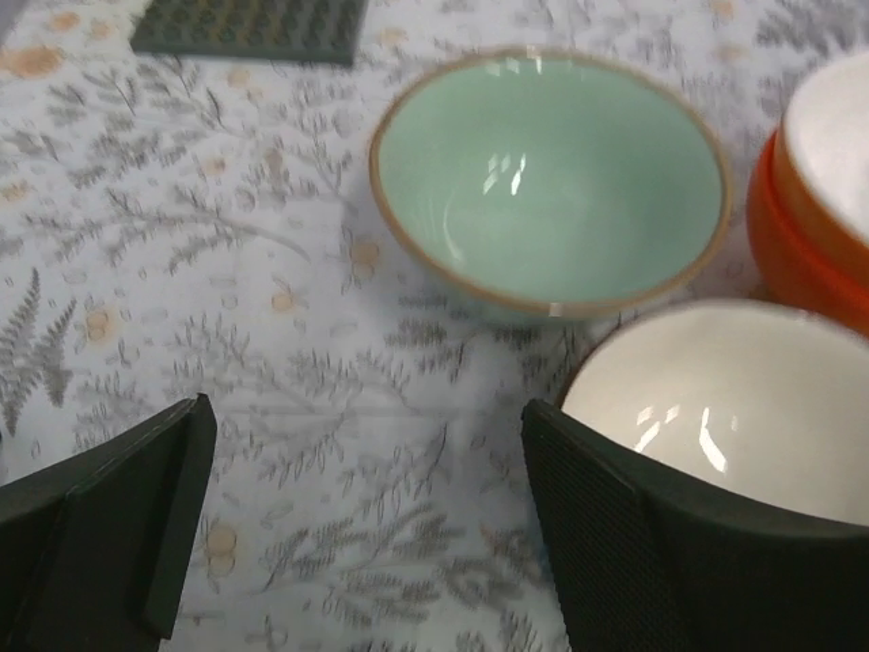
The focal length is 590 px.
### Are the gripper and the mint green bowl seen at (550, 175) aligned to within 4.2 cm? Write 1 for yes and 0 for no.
0

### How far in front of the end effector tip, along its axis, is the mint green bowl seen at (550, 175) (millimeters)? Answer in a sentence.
Ignoring sideways offset, the mint green bowl seen at (550, 175) is ahead of the fingertips along the approach axis by 122 mm.

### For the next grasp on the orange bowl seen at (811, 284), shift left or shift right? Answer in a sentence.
To center on the orange bowl seen at (811, 284), the arm must translate right.

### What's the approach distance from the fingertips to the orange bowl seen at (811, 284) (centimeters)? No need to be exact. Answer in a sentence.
The forward distance from the fingertips along the approach axis to the orange bowl seen at (811, 284) is 5 cm.

